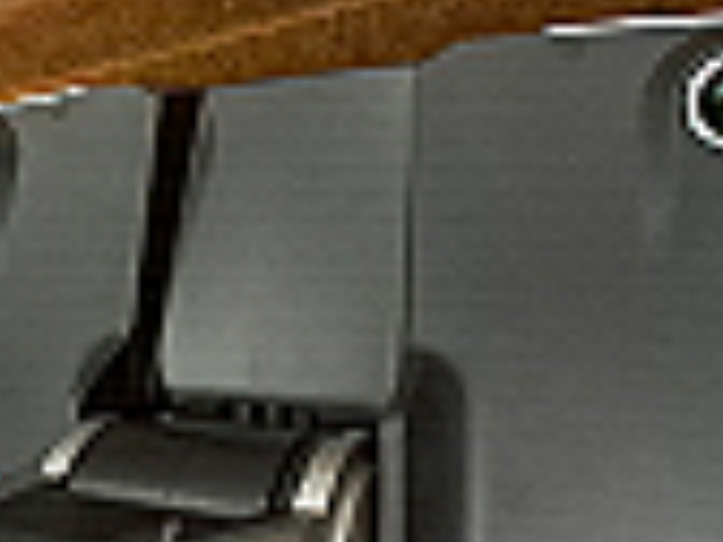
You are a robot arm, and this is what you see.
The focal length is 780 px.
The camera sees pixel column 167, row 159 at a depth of 54.7 cm.
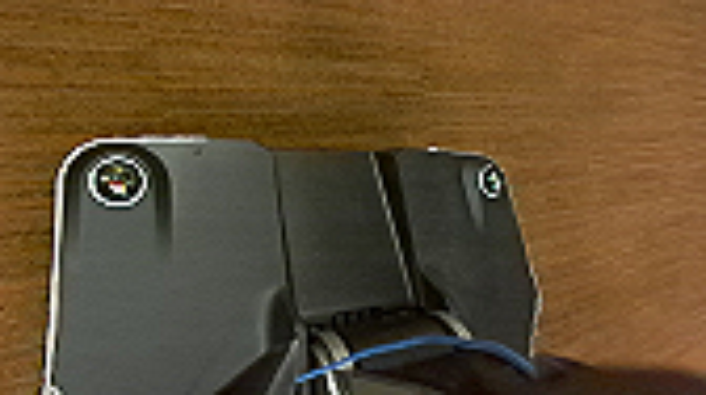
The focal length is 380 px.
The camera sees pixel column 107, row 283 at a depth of 39.3 cm.
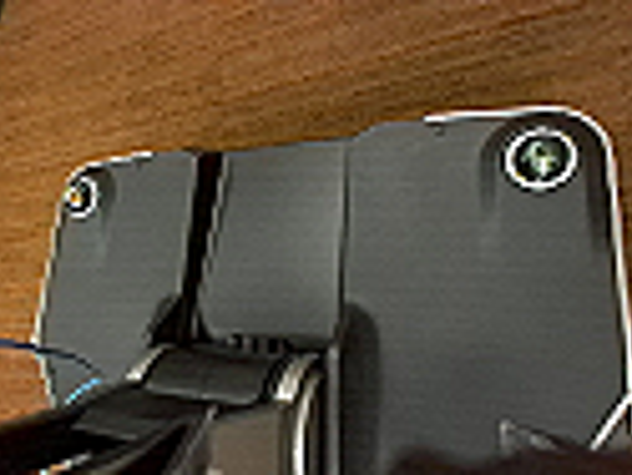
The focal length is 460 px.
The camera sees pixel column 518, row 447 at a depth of 12.3 cm.
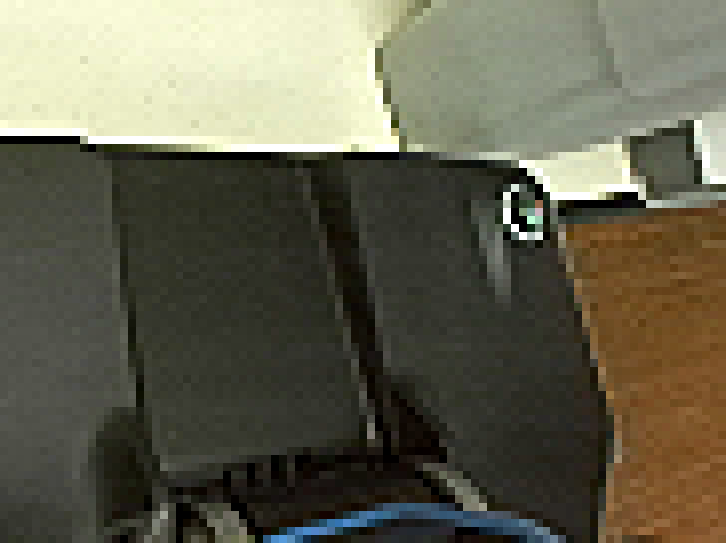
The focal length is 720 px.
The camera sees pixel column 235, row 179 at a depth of 56.8 cm.
